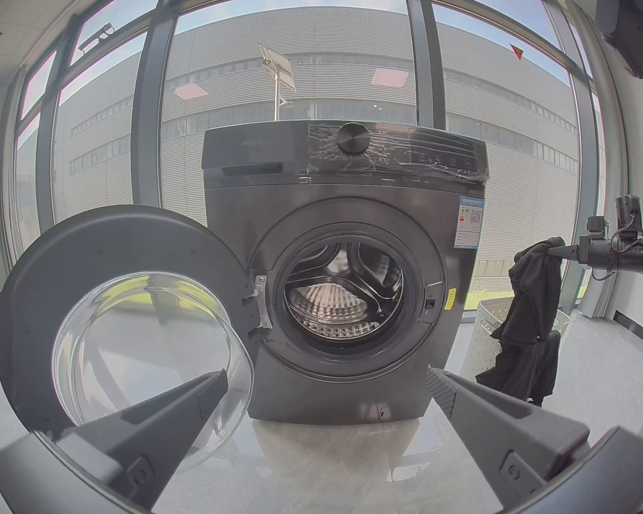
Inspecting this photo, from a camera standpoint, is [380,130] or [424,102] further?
[424,102]

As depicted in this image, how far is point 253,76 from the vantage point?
0.882m

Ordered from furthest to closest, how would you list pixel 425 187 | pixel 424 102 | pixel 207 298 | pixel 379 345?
pixel 424 102 → pixel 379 345 → pixel 425 187 → pixel 207 298

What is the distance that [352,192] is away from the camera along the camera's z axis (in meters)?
0.377

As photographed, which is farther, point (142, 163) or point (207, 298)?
point (142, 163)

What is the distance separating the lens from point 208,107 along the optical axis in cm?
91.2

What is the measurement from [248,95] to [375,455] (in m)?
1.583

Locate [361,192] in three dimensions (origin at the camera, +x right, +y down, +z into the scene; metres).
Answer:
(0.073, -0.118, 0.377)

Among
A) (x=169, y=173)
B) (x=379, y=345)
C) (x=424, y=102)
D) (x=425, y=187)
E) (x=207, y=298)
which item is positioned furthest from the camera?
(x=169, y=173)

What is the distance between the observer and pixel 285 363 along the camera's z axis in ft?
1.608

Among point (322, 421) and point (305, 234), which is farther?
point (322, 421)

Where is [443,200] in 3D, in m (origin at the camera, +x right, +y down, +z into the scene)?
(0.241, -0.114, 0.376)

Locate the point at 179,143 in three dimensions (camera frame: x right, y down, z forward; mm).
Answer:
(-783, -632, 951)

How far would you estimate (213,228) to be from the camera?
0.401 meters

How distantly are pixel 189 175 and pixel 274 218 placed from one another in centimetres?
93.7

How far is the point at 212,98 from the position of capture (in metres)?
0.902

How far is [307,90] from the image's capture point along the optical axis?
0.890m

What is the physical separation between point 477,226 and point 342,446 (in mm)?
704

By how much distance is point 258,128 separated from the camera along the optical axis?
352mm

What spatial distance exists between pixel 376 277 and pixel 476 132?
0.917 metres

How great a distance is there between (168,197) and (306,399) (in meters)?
1.225

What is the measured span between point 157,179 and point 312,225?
44.41 inches

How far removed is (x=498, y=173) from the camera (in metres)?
0.927
